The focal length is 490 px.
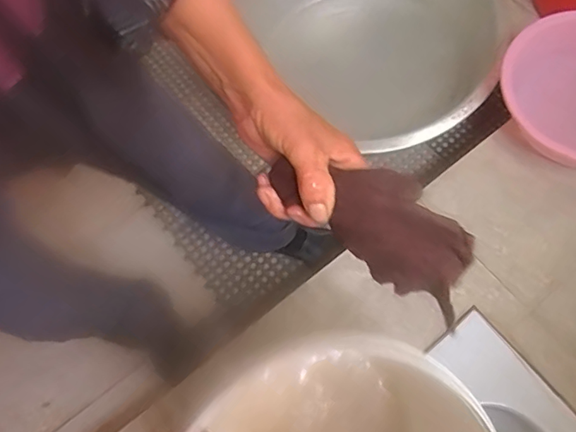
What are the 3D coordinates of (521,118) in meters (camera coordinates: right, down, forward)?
(0.404, -0.170, 0.801)

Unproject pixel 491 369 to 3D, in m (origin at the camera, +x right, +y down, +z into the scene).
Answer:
(0.331, 0.252, 0.753)

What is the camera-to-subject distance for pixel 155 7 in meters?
0.35

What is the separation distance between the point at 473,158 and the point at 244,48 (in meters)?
0.66

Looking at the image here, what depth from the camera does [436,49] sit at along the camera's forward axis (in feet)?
3.71

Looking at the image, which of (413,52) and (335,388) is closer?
(335,388)

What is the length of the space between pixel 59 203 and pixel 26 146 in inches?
25.44

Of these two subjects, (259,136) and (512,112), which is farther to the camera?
(512,112)

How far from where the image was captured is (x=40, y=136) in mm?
536

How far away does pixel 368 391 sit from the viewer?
72.8 centimetres

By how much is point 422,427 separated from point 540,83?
63.5cm

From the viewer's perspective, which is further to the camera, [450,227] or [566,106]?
[566,106]

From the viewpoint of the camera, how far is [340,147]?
34.2 centimetres

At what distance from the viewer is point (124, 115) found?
1.809 feet

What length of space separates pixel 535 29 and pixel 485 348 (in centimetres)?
57.7

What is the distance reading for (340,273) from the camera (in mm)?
871

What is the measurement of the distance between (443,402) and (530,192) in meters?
0.41

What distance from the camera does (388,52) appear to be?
1.22m

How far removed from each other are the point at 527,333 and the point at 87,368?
867 millimetres

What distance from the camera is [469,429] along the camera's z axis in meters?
0.68

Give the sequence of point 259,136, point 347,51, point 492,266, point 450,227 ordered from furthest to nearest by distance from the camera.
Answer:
point 347,51
point 492,266
point 259,136
point 450,227

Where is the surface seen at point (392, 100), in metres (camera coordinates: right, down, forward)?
(0.269, -0.296, 1.236)

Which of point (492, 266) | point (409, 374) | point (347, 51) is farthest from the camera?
point (347, 51)
